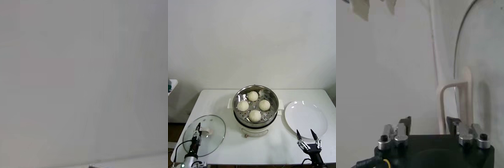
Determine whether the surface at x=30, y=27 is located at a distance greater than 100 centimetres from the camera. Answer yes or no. No.
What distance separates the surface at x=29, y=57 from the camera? Approximately 67.9 centimetres.
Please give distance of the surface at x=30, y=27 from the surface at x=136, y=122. Approximately 35.3 centimetres.
